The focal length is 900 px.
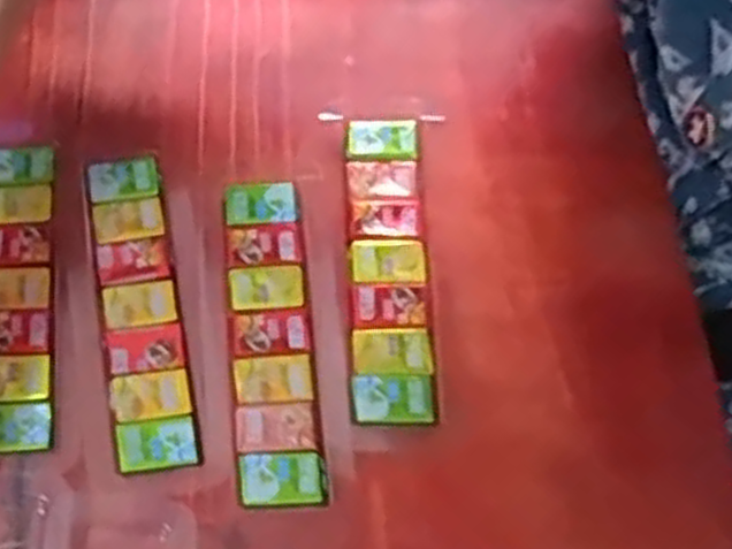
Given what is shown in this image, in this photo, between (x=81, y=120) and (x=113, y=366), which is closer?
(x=113, y=366)

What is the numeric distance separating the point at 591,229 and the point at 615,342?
0.146 ft

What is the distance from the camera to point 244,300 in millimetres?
309

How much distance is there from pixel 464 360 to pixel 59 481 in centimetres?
14.4

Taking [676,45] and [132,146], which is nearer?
[676,45]

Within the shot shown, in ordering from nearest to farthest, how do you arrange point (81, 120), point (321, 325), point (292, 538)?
1. point (292, 538)
2. point (321, 325)
3. point (81, 120)

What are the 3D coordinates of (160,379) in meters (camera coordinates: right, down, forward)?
(-0.068, 0.034, 0.290)

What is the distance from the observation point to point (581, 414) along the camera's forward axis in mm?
317

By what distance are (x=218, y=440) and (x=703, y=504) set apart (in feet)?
0.50

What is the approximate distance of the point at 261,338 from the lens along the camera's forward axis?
0.30 metres

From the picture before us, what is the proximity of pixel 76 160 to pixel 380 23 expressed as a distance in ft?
0.45

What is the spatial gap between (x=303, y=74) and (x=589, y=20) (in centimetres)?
11.8

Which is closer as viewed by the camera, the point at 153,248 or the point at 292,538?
the point at 292,538

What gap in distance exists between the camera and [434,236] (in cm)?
34.2

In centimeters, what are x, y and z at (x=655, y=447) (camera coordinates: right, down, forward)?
(9.0, 5.7, 31.5)

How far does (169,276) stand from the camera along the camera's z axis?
31.0 centimetres

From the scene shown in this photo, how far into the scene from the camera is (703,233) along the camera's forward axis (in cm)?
36.0

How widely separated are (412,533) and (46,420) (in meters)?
0.12

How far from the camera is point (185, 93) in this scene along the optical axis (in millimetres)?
358

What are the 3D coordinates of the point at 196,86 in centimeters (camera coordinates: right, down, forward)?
(-6.8, -7.4, 35.8)

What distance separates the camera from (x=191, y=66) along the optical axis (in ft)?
1.19

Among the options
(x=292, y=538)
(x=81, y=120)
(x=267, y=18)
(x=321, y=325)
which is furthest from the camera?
(x=267, y=18)

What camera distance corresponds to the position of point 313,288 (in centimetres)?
31.6
